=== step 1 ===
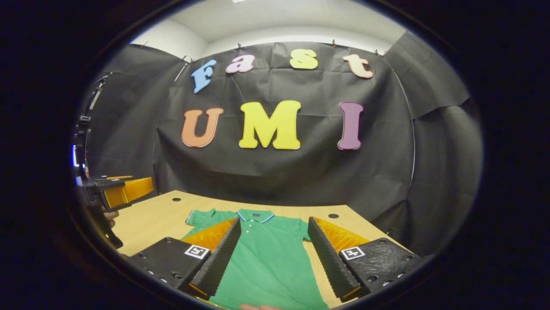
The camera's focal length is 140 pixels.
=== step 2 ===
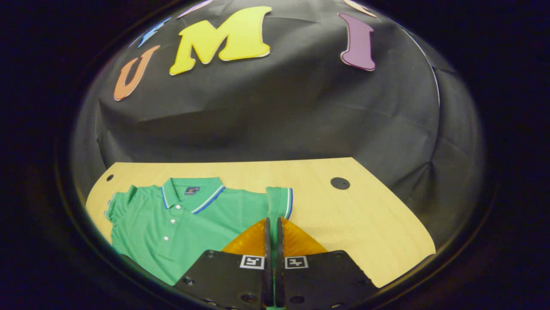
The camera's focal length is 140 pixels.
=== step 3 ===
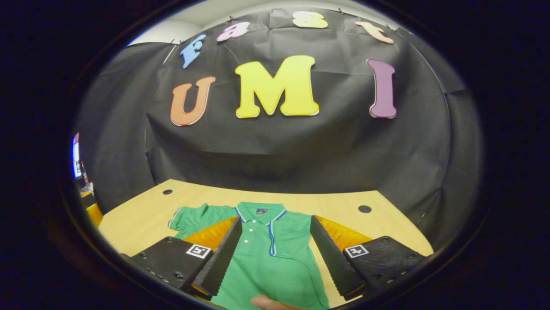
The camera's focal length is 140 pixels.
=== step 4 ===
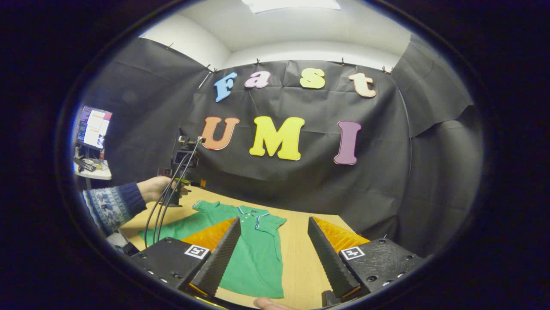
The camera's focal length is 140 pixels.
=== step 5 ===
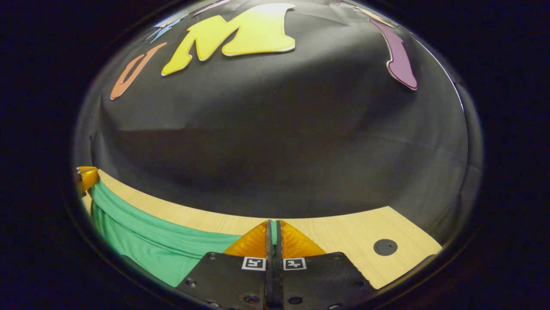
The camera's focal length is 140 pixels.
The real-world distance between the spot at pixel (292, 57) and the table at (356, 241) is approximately 381 mm.
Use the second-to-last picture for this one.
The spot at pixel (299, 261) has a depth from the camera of 306 mm.
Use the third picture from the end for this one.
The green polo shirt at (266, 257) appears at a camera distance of 236 mm.
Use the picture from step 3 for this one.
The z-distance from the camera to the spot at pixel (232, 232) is 106 mm.
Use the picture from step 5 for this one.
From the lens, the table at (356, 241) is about 166 mm away.
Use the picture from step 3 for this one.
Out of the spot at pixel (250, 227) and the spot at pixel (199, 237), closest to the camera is the spot at pixel (199, 237).
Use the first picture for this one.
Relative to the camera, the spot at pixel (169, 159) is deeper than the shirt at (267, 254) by 466 mm.
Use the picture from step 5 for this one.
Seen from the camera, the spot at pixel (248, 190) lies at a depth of 258 mm.
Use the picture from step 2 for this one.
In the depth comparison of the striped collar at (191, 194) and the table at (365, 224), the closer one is the table.
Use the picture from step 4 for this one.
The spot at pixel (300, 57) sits 939 mm from the camera.
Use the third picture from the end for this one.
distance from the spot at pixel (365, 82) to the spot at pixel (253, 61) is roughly 495 mm
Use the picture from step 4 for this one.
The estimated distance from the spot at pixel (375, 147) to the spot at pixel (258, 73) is 1162 mm.
